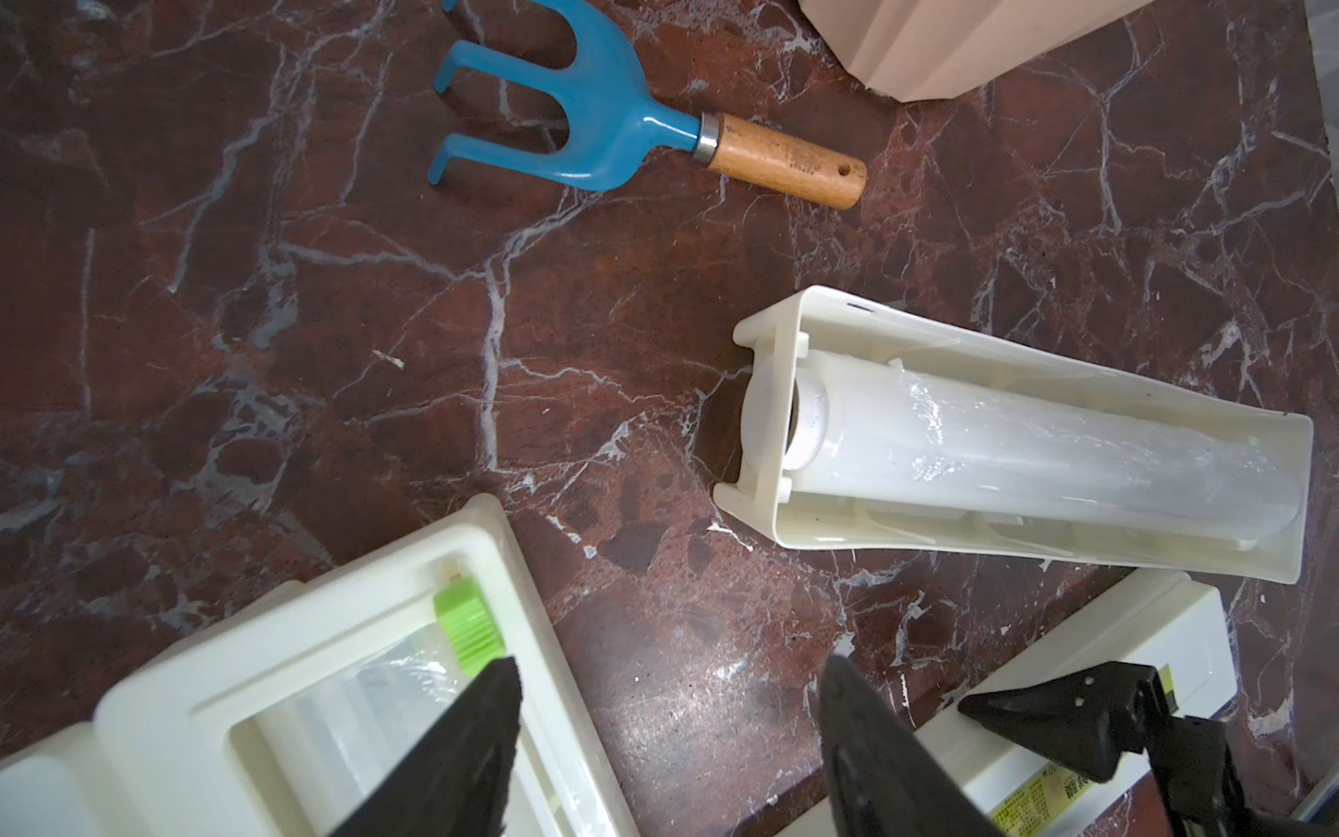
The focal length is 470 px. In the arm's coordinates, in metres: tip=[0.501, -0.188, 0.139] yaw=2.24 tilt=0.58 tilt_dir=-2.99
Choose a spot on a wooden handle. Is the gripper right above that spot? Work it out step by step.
Wooden handle: pixel (760, 155)
Where the gripper would land: (584, 542)
Error right in the image ~ 0.075 m
Error up in the image ~ 0.163 m
Image right, in the arm's axes = (cos(yaw), sin(yaw)) = (cos(2.24), sin(2.24)) = (-0.620, 0.784)
Image up, in the arm's axes = (-sin(yaw), cos(yaw)) = (-0.784, -0.620)
Move = error right * image right + error up * image up = 0.075 * (-0.620, 0.784) + 0.163 * (-0.784, -0.620) = (-0.174, -0.042) m
Goal = tip + move = (0.501, -0.188) + (-0.174, -0.042) = (0.327, -0.230) m
Length of the move = sqrt((-0.174)**2 + (-0.042)**2) = 0.179 m
Lined up (within 0.02 m)? 0.179 >= 0.02, so no
